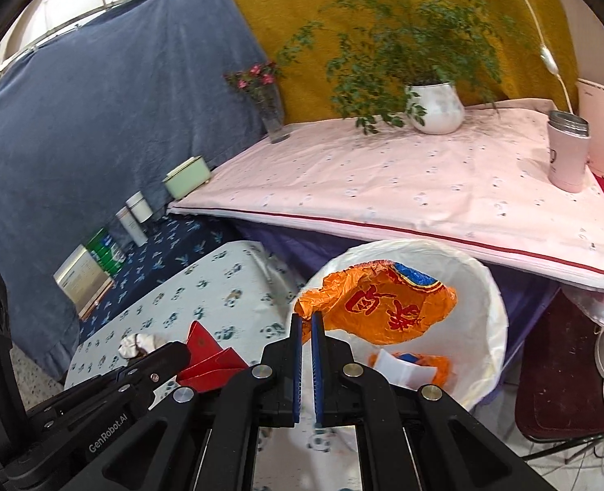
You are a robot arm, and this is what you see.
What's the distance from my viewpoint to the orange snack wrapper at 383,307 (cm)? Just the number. 15.0
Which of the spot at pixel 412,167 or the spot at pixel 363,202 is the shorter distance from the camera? spot at pixel 363,202
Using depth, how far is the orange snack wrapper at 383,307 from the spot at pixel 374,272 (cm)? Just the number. 2.5
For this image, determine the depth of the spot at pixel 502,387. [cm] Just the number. 58.8
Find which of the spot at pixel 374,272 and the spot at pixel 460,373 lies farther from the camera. spot at pixel 460,373
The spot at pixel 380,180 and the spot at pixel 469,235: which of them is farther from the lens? spot at pixel 380,180
